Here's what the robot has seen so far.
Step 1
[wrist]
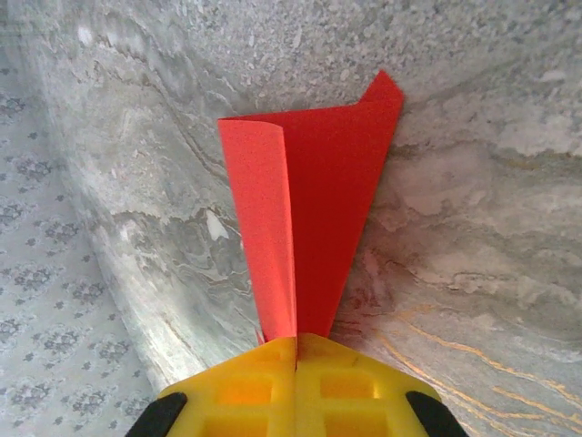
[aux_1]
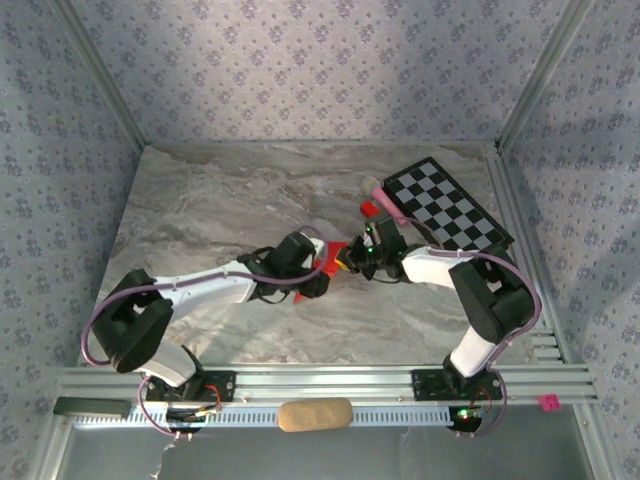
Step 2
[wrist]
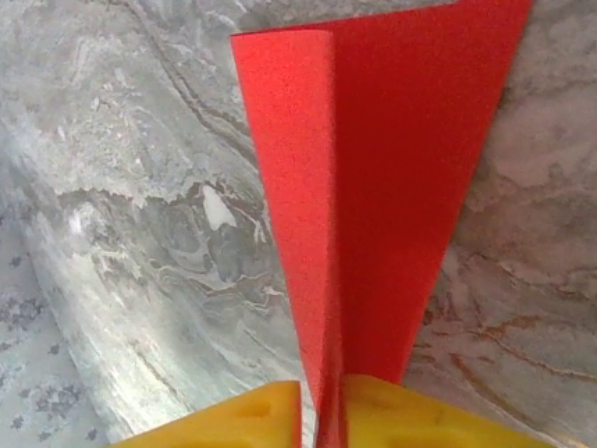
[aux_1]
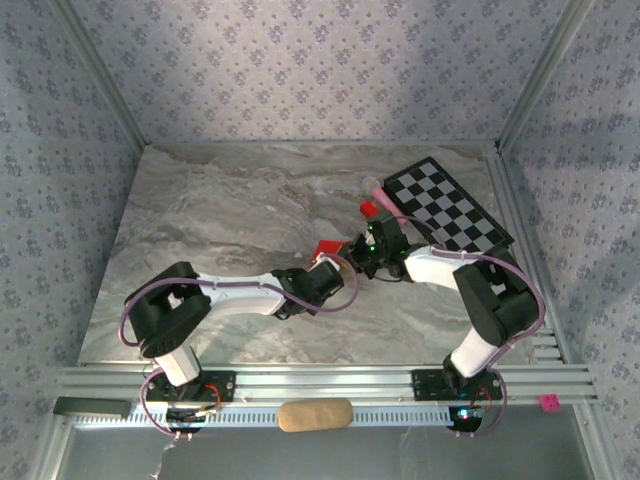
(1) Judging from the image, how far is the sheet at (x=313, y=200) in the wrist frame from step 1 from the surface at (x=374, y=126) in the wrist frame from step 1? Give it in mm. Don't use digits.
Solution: twenty-six millimetres
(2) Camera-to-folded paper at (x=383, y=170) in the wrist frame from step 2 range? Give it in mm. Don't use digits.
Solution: one hundred nine millimetres
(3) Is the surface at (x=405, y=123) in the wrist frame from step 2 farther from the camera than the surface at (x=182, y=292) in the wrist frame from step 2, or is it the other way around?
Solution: the surface at (x=182, y=292) in the wrist frame from step 2
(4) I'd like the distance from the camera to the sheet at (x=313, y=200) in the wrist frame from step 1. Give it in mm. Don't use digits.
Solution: one hundred one millimetres
